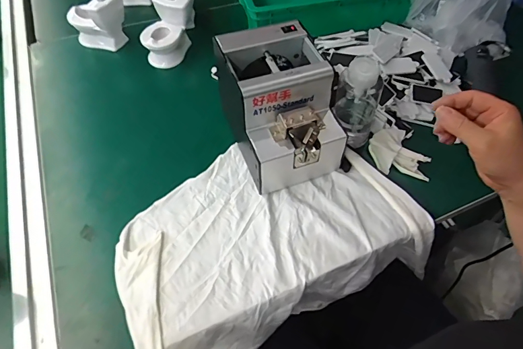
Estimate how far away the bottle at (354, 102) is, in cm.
56.3
